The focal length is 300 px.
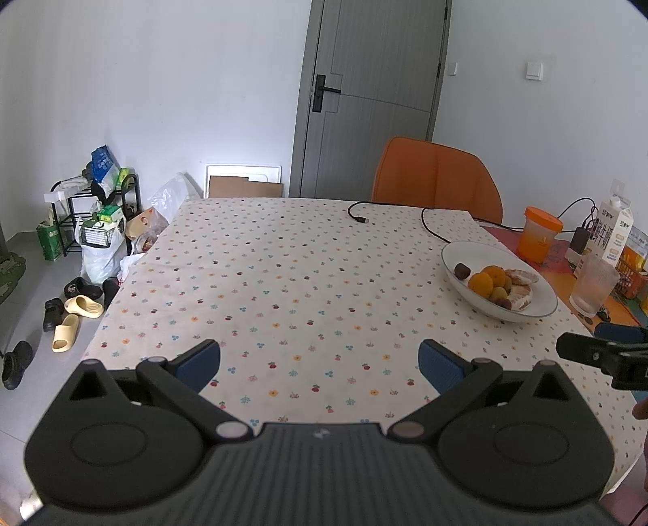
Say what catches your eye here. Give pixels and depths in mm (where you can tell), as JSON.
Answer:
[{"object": "black cable", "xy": [360, 219]}, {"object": "milk carton", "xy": [615, 230]}, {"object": "white bowl", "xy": [538, 307], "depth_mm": 369}]

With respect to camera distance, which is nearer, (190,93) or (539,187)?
(539,187)

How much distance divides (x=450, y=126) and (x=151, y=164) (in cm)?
185.5

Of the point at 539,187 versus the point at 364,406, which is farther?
the point at 539,187

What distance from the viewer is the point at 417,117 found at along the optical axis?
1.693 m

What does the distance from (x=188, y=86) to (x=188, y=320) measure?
170.2cm

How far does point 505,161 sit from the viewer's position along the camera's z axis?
114.7 cm

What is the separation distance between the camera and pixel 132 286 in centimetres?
33.0

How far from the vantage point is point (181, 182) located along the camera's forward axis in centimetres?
151.9

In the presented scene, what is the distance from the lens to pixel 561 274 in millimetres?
538

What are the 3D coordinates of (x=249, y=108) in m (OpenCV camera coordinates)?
(-0.419, -0.945, 1.547)

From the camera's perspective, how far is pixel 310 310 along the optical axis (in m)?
0.343

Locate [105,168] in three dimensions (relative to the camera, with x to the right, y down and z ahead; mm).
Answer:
(-1266, -601, 1363)

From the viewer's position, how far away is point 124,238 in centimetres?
143.8

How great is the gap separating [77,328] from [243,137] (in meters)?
1.421

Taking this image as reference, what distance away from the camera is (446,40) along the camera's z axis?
4.569 feet

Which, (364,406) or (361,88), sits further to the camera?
(361,88)

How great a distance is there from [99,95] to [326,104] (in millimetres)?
1473
